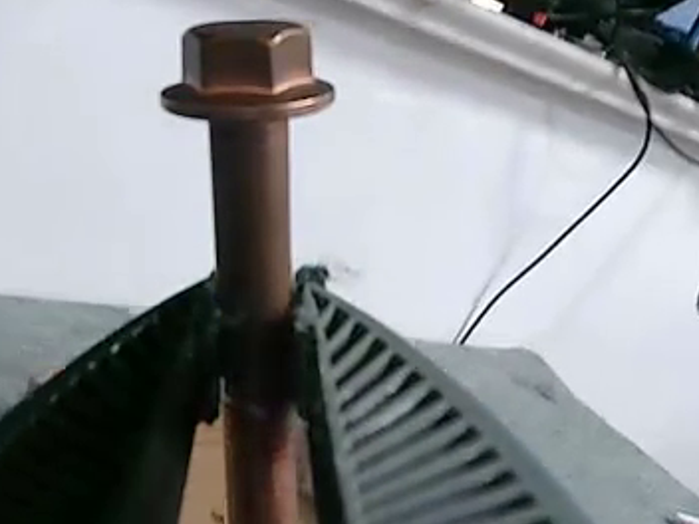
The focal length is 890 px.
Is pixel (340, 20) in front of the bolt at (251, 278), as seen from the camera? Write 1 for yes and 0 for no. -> 0
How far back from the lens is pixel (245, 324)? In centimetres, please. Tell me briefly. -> Pixel (245, 324) lies at roughly 12.6 cm from the camera.
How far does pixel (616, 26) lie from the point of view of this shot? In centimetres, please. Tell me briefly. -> The distance between the lens and pixel (616, 26) is 65.7 cm.
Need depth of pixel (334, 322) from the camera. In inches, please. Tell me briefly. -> From the lens, pixel (334, 322) is about 4.8 in away.
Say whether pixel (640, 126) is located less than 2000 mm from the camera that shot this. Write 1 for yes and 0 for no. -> 1
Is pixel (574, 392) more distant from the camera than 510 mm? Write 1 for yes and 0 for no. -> 1
